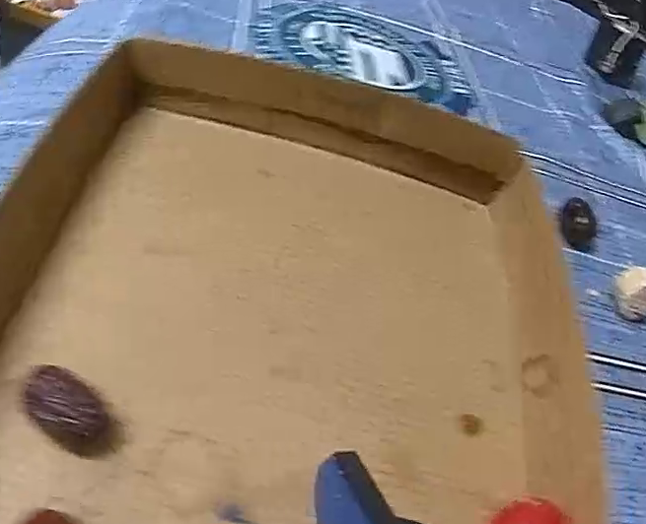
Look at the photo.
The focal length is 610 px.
### Judging by depth only, is the surface at x=478, y=452 nearer to the viewer than the cardboard tray at x=549, y=256?
Yes.

### Estimate, in the real 3D scene, the distance from the cardboard tray at x=549, y=256 to the surface at x=179, y=88. I need it in millimeters. No need to be exact.
181

### What is the depth value of the surface at x=87, y=236 in millimeters? No need to be exact.
211

### Estimate the camera's range to the surface at x=107, y=494. I need it in millimeters. No need to be exact.
150

### How far apart are the surface at x=383, y=327 and the surface at x=478, y=452 in real space, point to point in millimeters? No need to be exact.
58

### What is the distance between the camera and the surface at x=410, y=279 in millimeters? No need to be exact.
249

### Please identify which of the surface at x=383, y=327 and the surface at x=556, y=460 is nearest the camera.
surface at x=556, y=460

